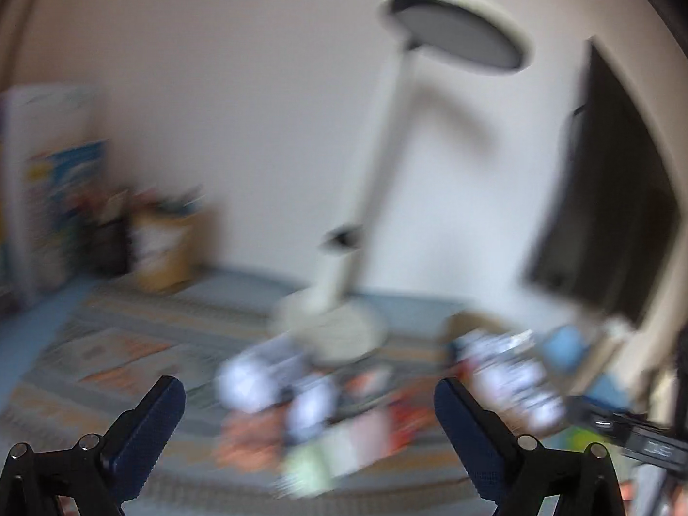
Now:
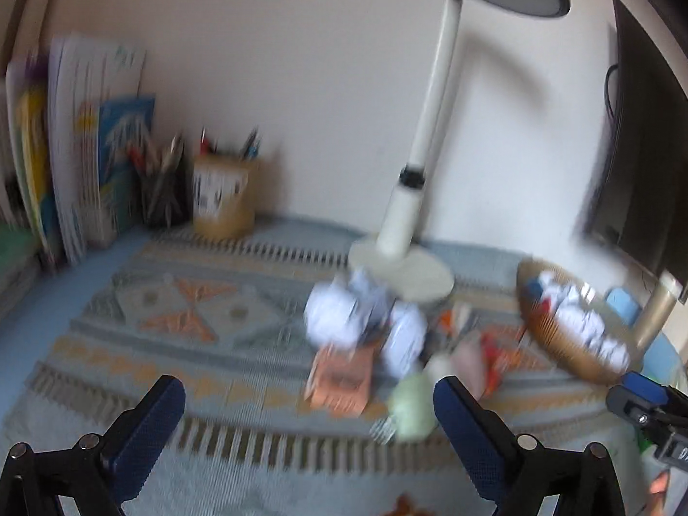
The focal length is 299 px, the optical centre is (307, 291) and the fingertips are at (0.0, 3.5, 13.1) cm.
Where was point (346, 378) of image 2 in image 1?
[255, 438]
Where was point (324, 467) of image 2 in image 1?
[236, 513]
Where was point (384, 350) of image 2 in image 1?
[295, 412]
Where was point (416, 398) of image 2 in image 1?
[319, 458]
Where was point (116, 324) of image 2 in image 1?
[65, 376]
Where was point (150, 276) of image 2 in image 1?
[95, 328]
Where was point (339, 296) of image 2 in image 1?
[253, 366]
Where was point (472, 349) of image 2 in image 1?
[381, 411]
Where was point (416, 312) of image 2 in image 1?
[328, 377]
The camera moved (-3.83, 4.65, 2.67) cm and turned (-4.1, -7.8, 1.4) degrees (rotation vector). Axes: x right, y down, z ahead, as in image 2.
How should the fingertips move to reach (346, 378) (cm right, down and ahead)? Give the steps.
Match in image 1: (255, 438)
Lens distortion: too large to triangulate
Depth by eye ≈ 21.9 cm
Right of the camera ≈ 3.0 cm
Down from the camera ≈ 6.6 cm
From the fingertips = (right, down, depth) − fingertips = (3.0, 6.6, 21.9) − (0.0, 3.5, 13.1) = (3.0, 3.1, 8.8) cm
Between the fingers? no
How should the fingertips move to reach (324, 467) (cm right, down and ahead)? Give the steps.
Match in image 1: (236, 513)
Lens distortion: too large to triangulate
Depth by eye ≈ 17.5 cm
Right of the camera ≈ 1.1 cm
Down from the camera ≈ 11.8 cm
From the fingertips = (right, down, depth) − fingertips = (1.1, 11.8, 17.5) − (0.0, 3.5, 13.1) = (1.1, 8.3, 4.4) cm
Between the fingers? no
